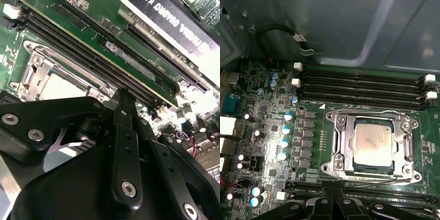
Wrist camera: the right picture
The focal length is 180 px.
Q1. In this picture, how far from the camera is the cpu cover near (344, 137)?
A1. 19.0cm.

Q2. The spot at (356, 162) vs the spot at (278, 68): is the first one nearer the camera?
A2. Yes.

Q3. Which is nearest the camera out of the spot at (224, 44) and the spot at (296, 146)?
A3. The spot at (224, 44).

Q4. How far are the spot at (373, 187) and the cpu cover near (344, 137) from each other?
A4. 5.8cm.

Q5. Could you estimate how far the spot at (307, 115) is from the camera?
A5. 19.4cm.

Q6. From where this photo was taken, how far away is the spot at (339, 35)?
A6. 17.9cm.

